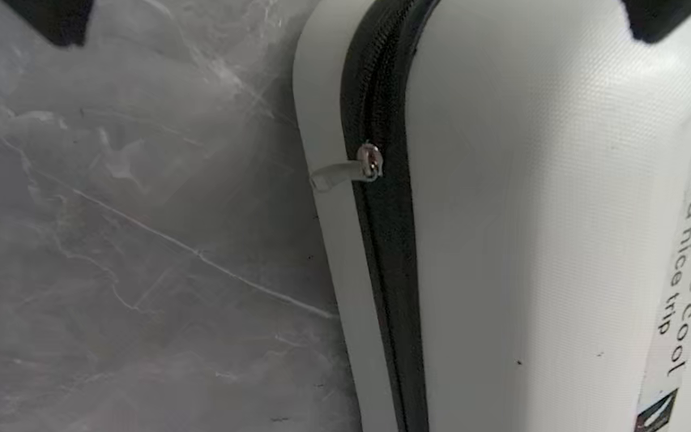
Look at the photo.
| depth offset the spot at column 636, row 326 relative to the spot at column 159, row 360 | -15.6 cm |
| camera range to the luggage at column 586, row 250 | 17.8 cm |
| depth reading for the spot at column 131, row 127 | 30.2 cm |
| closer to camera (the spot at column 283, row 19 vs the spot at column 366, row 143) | The spot at column 366, row 143 |
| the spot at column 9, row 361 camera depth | 30.6 cm |
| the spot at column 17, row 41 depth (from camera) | 26.8 cm |
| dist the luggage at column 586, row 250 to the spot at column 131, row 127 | 23.3 cm |
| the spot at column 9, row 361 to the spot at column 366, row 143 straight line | 23.5 cm |
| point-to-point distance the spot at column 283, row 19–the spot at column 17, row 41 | 12.9 cm |
